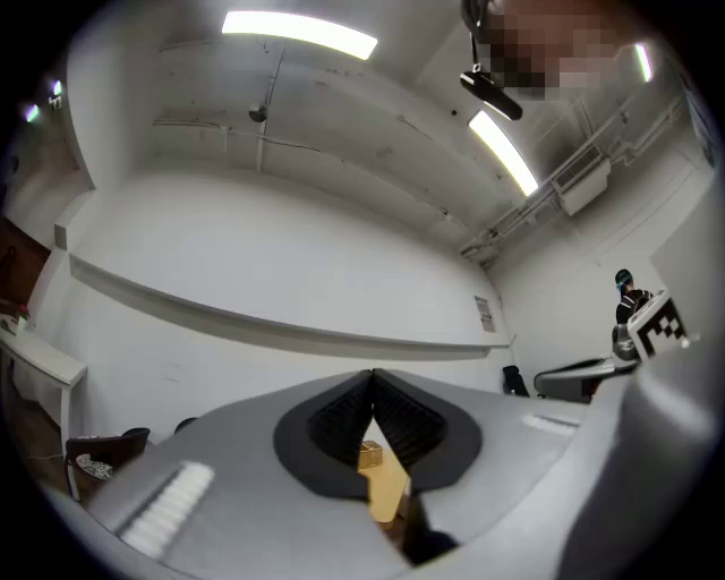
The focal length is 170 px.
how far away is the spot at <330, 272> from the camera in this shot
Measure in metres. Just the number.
1.35
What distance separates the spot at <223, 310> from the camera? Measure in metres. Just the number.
0.89
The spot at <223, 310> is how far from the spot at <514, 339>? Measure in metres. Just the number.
3.61
